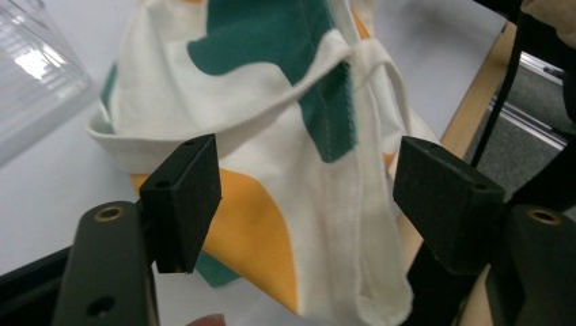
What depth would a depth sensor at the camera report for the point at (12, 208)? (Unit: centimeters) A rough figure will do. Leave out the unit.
22
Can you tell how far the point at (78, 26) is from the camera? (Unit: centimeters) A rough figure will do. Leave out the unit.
31
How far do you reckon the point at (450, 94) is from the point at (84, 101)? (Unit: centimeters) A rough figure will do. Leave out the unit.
38
